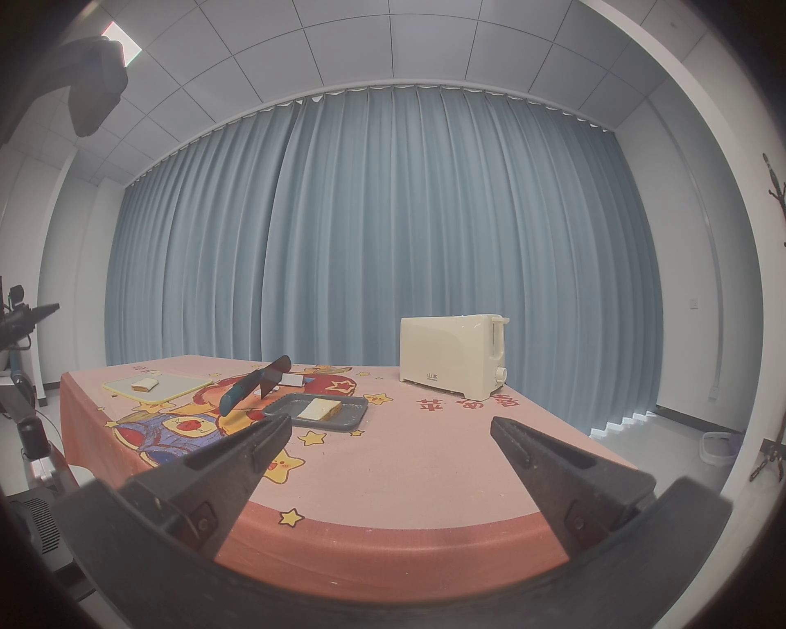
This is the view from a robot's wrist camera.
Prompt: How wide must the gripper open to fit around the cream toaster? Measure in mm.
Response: Just about 147 mm.

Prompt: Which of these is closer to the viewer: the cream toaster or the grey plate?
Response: The grey plate is closer to the camera.

